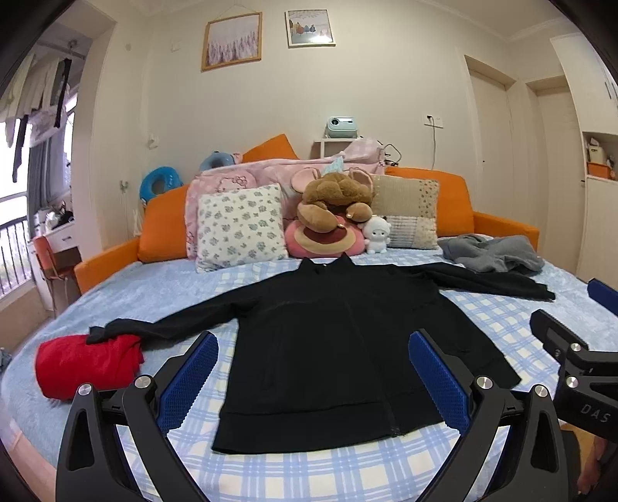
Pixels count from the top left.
**How far does the orange backrest at 451,209 sit from the brown plush toy at 336,200?
A) 41.1 centimeters B) 73.0 centimeters**
B

**I'd like the distance from the camera to the brown plush toy at 336,200.
A) 98.4 centimeters B) 302.4 centimeters C) 172.5 centimeters D) 56.1 centimeters**
A

**What depth does the camera see the floral pillow at 239,225 at?
A) 96.1 centimeters B) 47.6 centimeters C) 193.7 centimeters D) 390.7 centimeters**
A

**Which of the orange backrest at 451,209 and the surface at 500,357 is at the greater distance from the camera?
A) the surface at 500,357 B) the orange backrest at 451,209**
B

**What's the z-distance of the small white plush toy at 377,234 from the camera?
A) 153.3 centimeters B) 101.9 centimeters C) 67.7 centimeters**
B

**Estimate how far from the lens the beige patchwork pillow at 411,211 is.
A) 102.3 centimeters B) 181.3 centimeters**
A

